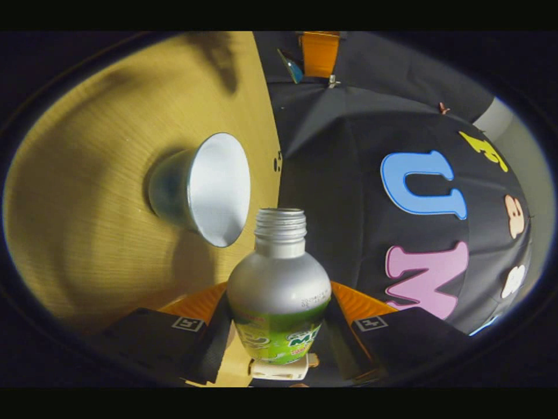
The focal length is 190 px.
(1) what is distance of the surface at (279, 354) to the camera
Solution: 0.091 meters
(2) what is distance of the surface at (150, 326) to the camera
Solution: 0.051 meters
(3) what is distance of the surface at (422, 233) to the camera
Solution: 0.409 meters
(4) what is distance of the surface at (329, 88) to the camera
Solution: 0.493 meters
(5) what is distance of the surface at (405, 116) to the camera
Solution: 0.447 meters
